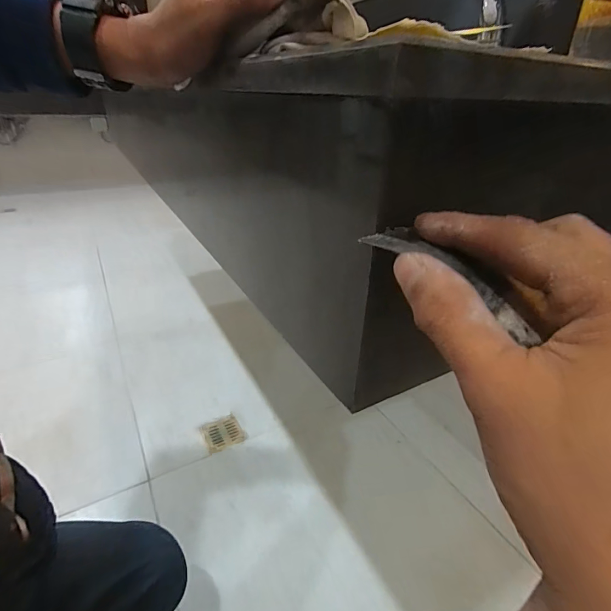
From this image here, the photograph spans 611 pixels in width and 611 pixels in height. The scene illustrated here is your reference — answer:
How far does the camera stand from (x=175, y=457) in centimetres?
93.2

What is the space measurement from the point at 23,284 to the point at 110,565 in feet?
5.654

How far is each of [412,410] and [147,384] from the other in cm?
79.8

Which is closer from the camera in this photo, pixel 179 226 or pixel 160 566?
pixel 160 566

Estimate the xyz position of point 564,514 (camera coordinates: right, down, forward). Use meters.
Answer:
(0.069, 0.055, 0.102)

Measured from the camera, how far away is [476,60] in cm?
14.1

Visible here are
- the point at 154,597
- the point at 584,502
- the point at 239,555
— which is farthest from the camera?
the point at 239,555

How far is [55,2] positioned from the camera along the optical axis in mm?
271

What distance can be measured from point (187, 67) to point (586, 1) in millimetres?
302

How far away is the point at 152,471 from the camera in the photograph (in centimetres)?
89.4

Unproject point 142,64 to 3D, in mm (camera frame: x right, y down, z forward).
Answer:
(-126, -185, 286)

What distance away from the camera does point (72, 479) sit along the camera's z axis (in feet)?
2.853

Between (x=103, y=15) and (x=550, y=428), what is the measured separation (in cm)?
37.3

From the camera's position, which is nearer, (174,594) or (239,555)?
(174,594)

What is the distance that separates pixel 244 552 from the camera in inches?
29.15

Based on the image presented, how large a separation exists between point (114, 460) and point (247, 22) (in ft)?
3.160

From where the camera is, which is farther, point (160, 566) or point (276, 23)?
point (160, 566)

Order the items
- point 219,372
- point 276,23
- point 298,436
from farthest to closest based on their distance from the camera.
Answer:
point 219,372
point 298,436
point 276,23

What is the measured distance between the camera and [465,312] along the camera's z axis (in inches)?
5.08

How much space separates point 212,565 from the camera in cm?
72.3

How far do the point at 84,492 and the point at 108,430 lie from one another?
0.629ft

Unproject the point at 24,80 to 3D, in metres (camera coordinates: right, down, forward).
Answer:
(-0.243, -0.194, 0.322)

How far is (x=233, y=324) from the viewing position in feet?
5.452
